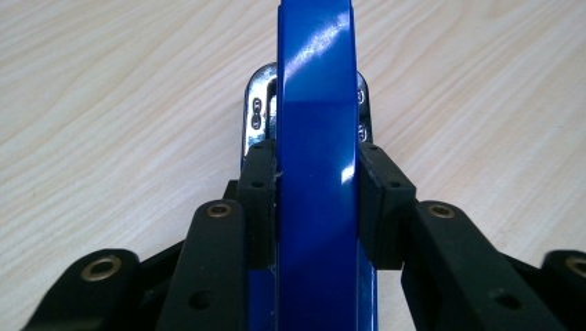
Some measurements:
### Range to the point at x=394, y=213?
about 3.1 inches

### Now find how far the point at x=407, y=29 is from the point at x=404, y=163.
about 3.9 inches

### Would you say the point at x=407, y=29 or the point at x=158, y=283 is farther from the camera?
the point at x=407, y=29

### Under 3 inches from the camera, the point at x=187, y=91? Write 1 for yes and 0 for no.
0

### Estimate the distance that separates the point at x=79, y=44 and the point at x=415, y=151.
about 8.5 inches

